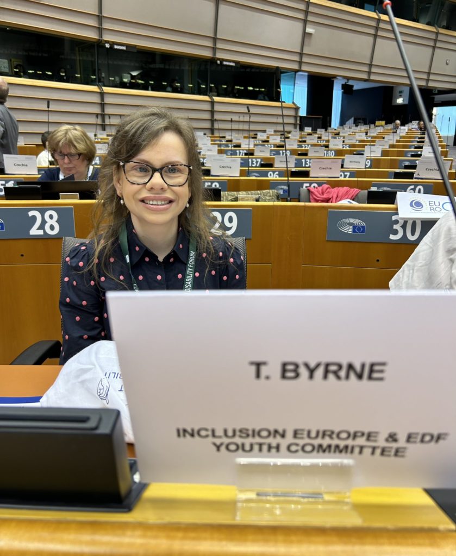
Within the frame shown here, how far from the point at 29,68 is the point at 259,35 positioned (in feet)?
24.6

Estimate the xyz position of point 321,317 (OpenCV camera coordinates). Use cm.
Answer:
(9, 4, 37)

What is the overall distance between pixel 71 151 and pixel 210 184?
5.77ft

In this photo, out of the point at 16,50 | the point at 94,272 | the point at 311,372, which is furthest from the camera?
the point at 16,50

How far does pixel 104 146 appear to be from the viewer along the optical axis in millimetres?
8195

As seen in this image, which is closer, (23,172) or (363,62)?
(23,172)

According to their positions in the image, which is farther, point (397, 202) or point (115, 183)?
point (397, 202)

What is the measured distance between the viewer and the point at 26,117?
10656 mm

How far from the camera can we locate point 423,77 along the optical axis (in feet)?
60.4

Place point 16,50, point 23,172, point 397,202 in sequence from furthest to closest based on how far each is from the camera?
point 16,50 > point 23,172 > point 397,202

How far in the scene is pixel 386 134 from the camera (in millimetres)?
14211

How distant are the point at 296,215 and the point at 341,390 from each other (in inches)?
82.3

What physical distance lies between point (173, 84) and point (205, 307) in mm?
15093

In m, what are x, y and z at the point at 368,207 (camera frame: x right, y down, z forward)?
(0.80, -0.40, 2.29)

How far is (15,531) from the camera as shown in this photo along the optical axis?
398 millimetres

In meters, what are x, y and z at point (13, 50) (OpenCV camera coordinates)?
(-5.58, -5.93, 10.47)

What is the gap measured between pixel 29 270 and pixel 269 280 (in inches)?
57.0

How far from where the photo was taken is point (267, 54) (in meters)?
14.2

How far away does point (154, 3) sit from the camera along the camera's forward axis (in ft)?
38.2

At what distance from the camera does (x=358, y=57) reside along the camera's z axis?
16.1 m

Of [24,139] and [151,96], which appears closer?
[24,139]

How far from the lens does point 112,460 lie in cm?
42

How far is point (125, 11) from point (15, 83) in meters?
3.70
